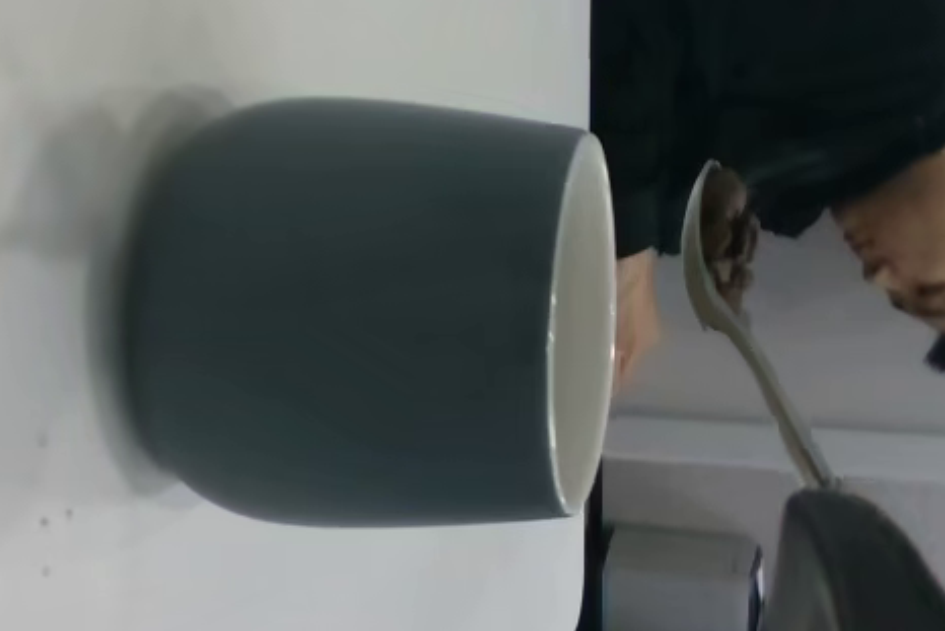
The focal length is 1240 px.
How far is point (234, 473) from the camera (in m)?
0.246
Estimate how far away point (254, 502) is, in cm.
25.1
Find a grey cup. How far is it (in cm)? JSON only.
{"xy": [361, 307], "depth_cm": 22.8}
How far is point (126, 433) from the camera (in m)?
0.255
